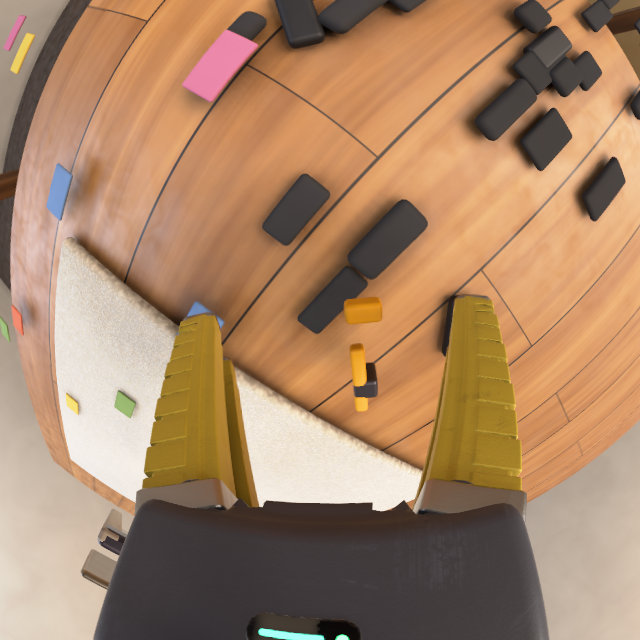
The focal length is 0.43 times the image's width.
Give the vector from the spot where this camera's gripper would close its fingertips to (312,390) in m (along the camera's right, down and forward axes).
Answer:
(-0.016, 0.063, 0.130)

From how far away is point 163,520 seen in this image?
43 millimetres

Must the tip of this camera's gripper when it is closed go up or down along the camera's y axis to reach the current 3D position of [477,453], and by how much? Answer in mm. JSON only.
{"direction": "down", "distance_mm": 23}

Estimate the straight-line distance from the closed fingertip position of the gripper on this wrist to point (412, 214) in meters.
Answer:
0.10

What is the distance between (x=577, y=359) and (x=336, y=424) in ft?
1.04

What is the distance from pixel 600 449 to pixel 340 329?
29.08 inches

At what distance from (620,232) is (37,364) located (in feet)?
2.92

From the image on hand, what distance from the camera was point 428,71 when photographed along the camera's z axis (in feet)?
0.41

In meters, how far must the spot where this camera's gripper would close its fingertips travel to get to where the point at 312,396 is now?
0.15

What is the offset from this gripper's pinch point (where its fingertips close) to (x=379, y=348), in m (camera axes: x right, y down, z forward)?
(0.045, 0.016, 0.098)

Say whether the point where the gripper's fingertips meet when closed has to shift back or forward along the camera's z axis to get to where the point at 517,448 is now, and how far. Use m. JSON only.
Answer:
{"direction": "back", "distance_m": 0.095}

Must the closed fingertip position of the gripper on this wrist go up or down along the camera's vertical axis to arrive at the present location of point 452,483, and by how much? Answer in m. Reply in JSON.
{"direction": "down", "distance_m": 0.026}

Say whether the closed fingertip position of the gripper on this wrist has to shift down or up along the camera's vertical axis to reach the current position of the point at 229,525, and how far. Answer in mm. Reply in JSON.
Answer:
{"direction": "down", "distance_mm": 33}

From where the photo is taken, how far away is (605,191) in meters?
0.13

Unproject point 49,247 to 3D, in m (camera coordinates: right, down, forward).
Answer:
(-0.321, -0.086, 0.208)

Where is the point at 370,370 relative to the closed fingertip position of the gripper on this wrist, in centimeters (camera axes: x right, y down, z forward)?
(2.9, 2.8, 5.4)

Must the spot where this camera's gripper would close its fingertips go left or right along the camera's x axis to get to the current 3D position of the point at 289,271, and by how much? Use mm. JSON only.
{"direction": "left", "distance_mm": 32}

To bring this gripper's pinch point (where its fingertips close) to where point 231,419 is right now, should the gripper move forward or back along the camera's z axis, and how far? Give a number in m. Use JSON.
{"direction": "back", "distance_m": 0.032}

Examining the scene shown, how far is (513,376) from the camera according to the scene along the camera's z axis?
0.25 meters

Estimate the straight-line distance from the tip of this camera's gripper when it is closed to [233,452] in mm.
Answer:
78
